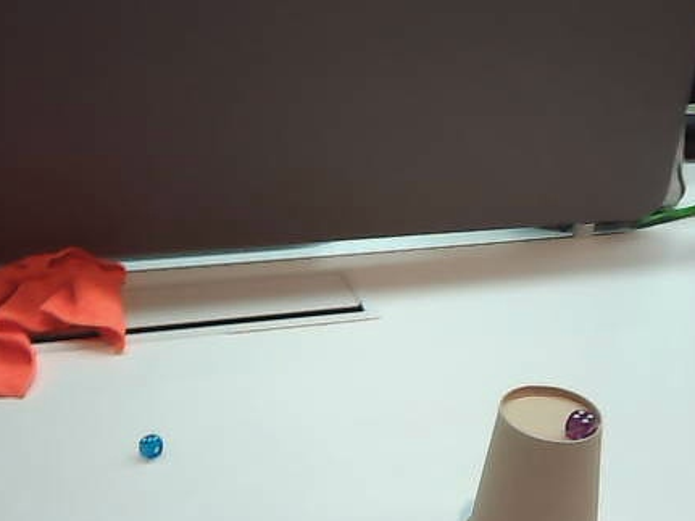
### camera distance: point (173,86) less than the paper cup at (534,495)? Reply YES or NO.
NO

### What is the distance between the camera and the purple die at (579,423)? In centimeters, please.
I'd say 36 cm.

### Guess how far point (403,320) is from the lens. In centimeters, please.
About 67 cm from the camera.

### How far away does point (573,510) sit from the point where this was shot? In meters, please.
Point (573,510) sits about 0.37 m away.

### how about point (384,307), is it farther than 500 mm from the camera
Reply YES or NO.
YES

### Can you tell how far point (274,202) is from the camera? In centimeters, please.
75 cm, roughly.

